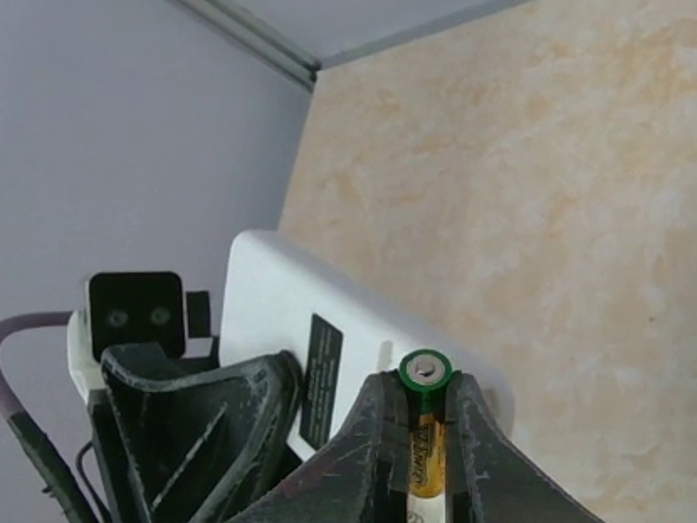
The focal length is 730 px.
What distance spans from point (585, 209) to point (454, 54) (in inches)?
9.95

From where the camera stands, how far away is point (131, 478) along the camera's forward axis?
263 millimetres

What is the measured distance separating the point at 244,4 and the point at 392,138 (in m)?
0.254

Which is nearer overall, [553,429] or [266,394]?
[266,394]

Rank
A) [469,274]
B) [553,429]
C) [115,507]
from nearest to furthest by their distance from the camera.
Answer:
[115,507], [553,429], [469,274]

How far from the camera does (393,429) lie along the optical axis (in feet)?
0.359

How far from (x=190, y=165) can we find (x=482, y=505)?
0.788 meters

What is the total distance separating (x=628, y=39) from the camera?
0.562 meters

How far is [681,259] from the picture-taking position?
18.30 inches

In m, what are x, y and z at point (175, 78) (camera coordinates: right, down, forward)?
(-0.184, -0.198, 0.829)

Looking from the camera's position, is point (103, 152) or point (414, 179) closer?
point (414, 179)

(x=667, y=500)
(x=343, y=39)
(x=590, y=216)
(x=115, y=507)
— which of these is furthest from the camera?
(x=343, y=39)

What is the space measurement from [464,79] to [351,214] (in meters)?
0.172

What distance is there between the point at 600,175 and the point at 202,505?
0.418 metres

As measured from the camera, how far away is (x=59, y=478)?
0.871 feet

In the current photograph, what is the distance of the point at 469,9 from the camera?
0.731m

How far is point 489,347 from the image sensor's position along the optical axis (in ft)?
1.828

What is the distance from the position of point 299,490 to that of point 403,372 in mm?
52

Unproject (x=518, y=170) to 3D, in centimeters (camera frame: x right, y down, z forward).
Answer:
(14.3, -7.6, 59.9)

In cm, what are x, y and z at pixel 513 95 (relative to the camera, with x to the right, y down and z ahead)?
(14.7, -14.7, 63.5)

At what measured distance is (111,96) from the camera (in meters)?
0.778

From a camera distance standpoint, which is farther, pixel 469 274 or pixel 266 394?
pixel 469 274

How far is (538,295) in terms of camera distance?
0.540 m
